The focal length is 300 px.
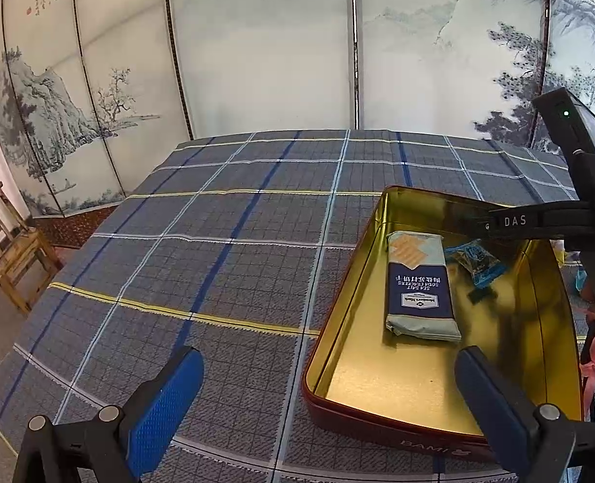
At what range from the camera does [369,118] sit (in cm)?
72.7

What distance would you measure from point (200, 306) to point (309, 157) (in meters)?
0.33

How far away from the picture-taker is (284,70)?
2.263 feet

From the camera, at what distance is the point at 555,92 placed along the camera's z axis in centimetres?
12.2

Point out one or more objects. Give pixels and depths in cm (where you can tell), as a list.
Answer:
- red tin (346, 282): 21.2 cm
- pale blue soda cracker pack (417, 291): 22.7 cm
- wooden chair (5, 243)

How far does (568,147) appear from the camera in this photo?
121 millimetres

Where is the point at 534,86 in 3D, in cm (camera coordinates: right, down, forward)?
(59.9, -42.7, 52.3)

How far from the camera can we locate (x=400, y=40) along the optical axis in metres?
0.58

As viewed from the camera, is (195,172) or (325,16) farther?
(325,16)

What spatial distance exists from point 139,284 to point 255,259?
13.6 centimetres

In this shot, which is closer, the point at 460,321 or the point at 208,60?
the point at 460,321

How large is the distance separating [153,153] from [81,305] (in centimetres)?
82.1

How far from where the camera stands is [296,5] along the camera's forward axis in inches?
22.45

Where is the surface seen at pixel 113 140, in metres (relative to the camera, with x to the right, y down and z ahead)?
(-0.732, -0.404, 0.981)

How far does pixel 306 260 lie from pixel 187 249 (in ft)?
0.47

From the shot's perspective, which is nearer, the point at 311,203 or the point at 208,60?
the point at 311,203

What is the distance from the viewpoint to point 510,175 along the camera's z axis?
415 mm

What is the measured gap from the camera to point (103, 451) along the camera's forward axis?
0.05 meters
